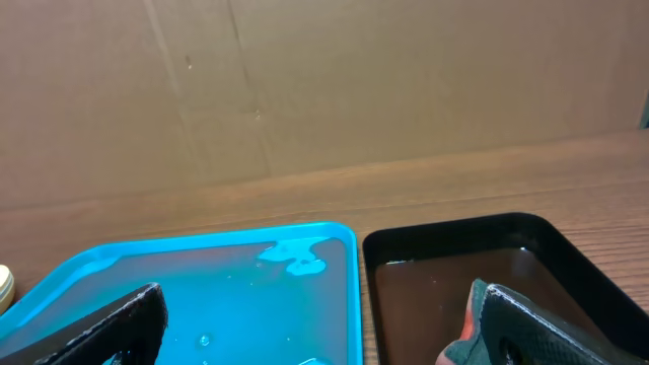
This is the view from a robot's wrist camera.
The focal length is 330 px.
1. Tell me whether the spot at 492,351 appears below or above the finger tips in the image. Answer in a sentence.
In the image, the spot at 492,351 is below the finger tips.
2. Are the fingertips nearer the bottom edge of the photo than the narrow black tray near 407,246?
Yes.
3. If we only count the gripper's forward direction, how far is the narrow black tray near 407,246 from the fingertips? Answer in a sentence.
For the fingertips to be even with the narrow black tray near 407,246, the arm must advance 0.228 m.
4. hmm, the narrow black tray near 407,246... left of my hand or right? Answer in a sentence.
With the gripper as reference, the narrow black tray near 407,246 sits to the right.
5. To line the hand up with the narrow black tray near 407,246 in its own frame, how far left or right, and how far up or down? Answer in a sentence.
In the gripper's frame, pointing the fingers straight at the narrow black tray near 407,246 calls for a shift of 0.093 m right and 0.145 m down.
